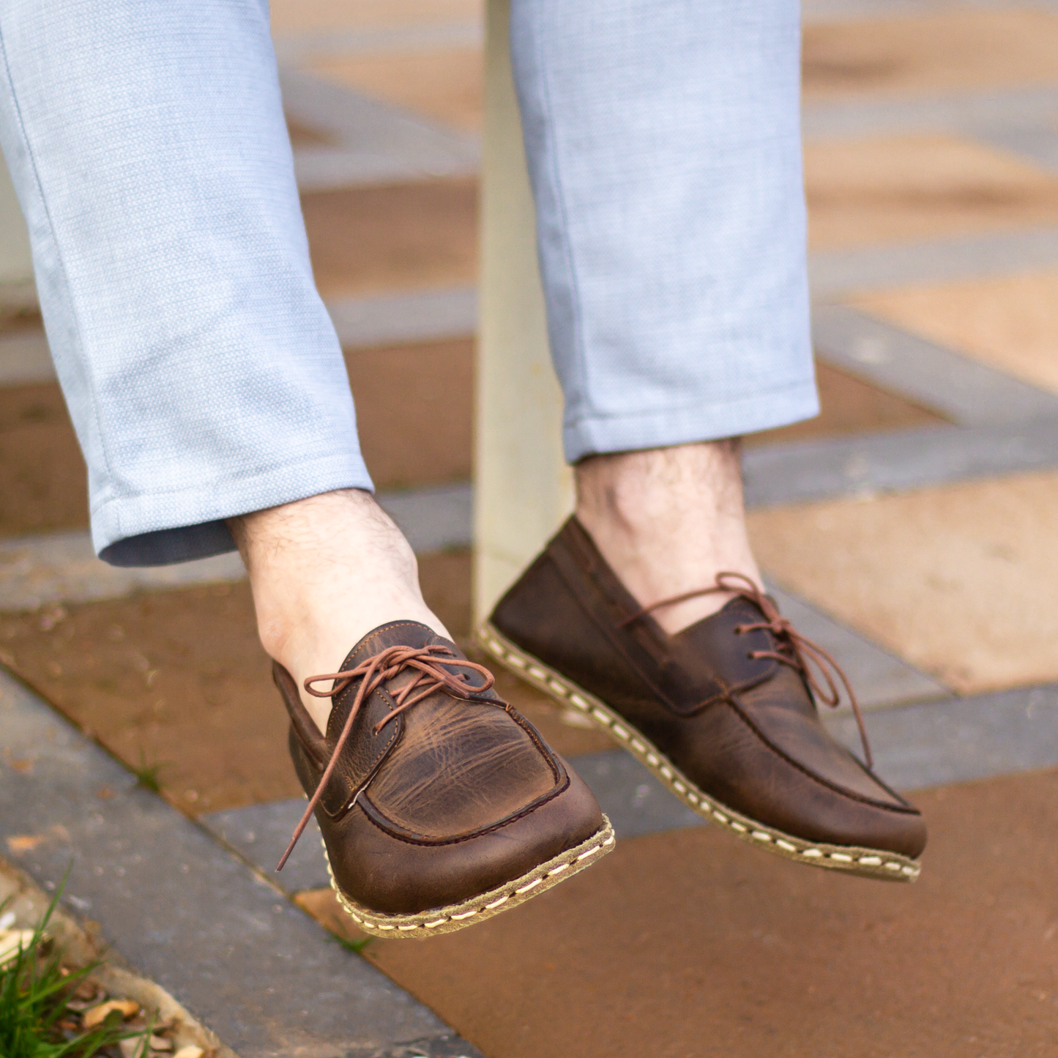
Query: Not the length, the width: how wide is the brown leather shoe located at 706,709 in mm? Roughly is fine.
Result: about 95 mm
